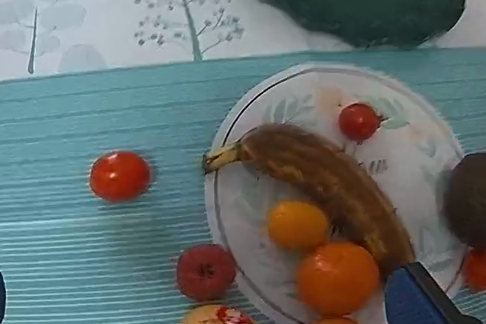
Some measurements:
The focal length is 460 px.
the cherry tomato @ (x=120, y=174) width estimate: 3.7 centimetres
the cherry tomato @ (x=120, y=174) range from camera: 26.6 centimetres
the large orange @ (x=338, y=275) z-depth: 23.4 centimetres
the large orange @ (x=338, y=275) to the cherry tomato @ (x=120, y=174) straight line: 13.8 centimetres
